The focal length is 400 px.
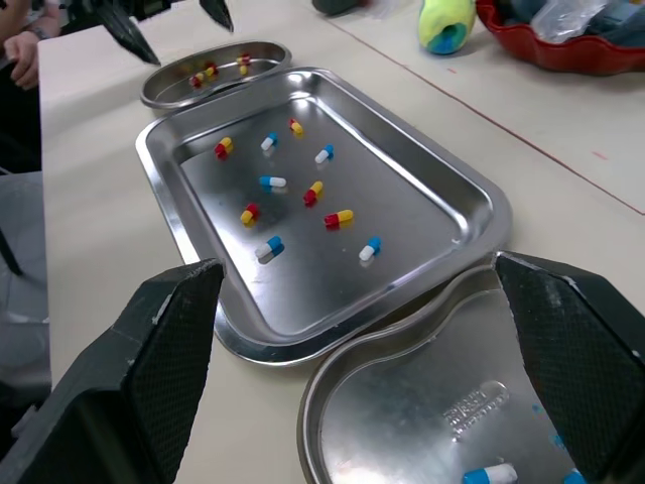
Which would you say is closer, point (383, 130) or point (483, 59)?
point (383, 130)

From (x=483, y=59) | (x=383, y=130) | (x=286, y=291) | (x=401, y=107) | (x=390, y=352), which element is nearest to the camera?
(x=390, y=352)

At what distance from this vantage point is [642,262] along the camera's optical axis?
0.242 meters

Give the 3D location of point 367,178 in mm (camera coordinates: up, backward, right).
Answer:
(54, -330, 37)

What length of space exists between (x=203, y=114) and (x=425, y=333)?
31.7cm

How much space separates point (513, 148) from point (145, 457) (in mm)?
348

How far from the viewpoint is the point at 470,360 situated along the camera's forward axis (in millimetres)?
216

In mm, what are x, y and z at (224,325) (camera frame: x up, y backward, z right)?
(-47, -226, -57)

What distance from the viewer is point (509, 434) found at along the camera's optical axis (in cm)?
19.1

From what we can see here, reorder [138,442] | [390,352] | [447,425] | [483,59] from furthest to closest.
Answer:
1. [483,59]
2. [390,352]
3. [447,425]
4. [138,442]

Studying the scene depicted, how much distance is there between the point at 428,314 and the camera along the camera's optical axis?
0.219 m

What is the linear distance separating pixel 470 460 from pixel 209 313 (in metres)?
0.162

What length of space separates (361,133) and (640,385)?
33.7 centimetres

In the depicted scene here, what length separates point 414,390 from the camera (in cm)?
20.8

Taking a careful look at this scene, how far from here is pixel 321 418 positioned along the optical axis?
19.8 centimetres

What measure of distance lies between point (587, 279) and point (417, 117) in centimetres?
33.3

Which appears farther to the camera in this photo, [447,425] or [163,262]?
[163,262]

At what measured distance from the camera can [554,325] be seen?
3.02 inches

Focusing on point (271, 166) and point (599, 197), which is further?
point (271, 166)

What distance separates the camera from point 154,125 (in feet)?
1.256

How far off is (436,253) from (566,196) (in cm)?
11.2

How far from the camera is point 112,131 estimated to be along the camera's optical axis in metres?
0.426

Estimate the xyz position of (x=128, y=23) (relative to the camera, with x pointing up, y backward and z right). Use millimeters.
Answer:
(186, -328, -165)
